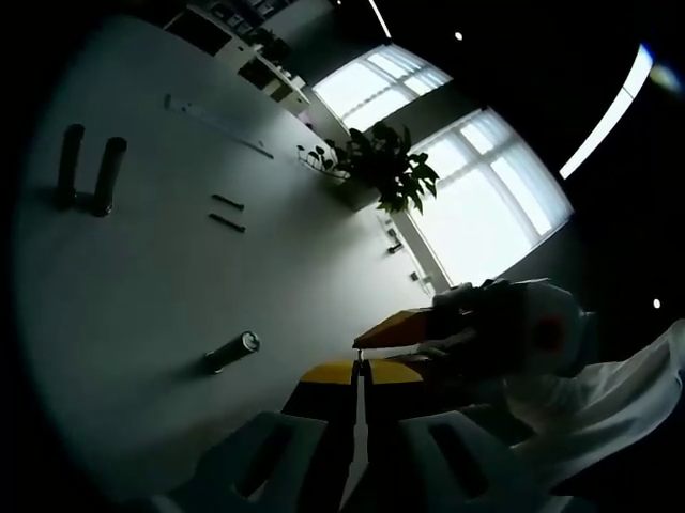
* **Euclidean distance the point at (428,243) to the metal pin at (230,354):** 2.5 meters
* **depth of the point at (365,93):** 2.9 meters
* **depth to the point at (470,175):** 2.3 meters
